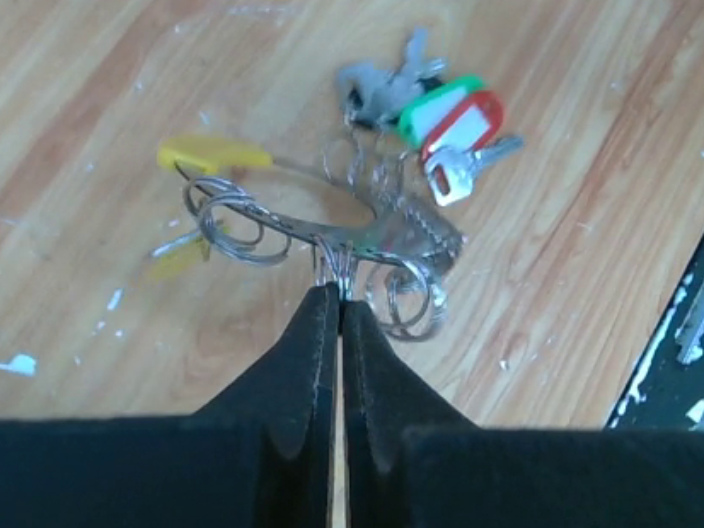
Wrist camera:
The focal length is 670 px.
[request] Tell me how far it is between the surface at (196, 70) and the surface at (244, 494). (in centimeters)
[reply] 26.4 cm
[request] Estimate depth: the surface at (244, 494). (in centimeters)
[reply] 3.7 cm
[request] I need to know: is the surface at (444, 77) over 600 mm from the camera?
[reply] no
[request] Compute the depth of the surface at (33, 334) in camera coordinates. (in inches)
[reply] 10.0 in
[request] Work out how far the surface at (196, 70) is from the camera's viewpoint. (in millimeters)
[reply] 276 mm
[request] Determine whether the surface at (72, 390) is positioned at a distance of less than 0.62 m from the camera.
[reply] yes
